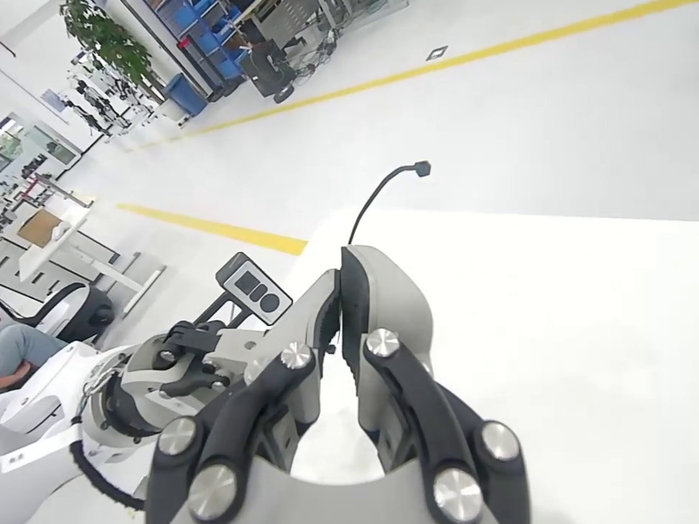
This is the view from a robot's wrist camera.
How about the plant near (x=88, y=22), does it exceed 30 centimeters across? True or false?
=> true
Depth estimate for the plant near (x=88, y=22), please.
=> Maybe 400.0 centimeters.
